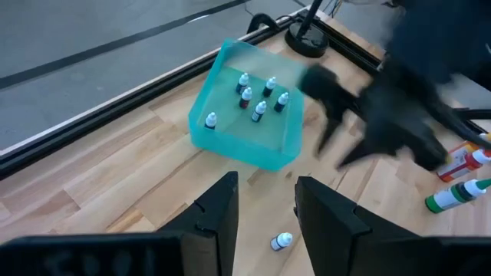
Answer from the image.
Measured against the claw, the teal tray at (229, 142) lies left.
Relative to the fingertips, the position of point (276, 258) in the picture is lower.
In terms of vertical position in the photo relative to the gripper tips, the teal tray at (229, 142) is further up.
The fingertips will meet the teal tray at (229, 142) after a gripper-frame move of 1.5 inches left, 2.9 inches down and 10.0 inches forward.
